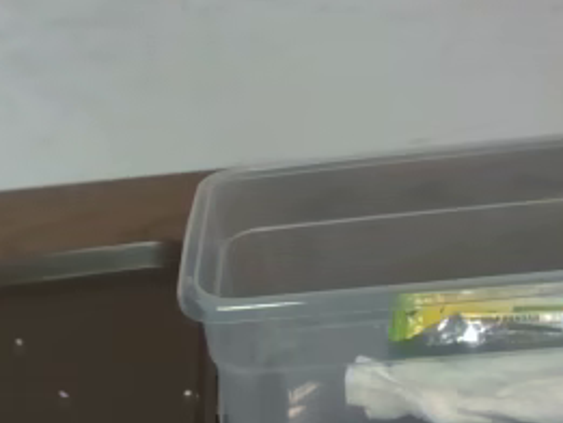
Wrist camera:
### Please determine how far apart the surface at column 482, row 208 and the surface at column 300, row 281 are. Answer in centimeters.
10.7cm.

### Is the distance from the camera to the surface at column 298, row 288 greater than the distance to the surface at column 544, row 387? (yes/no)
Yes.

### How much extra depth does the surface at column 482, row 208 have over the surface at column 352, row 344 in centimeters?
12.6cm.

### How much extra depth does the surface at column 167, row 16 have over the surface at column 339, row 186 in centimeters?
21.2cm.

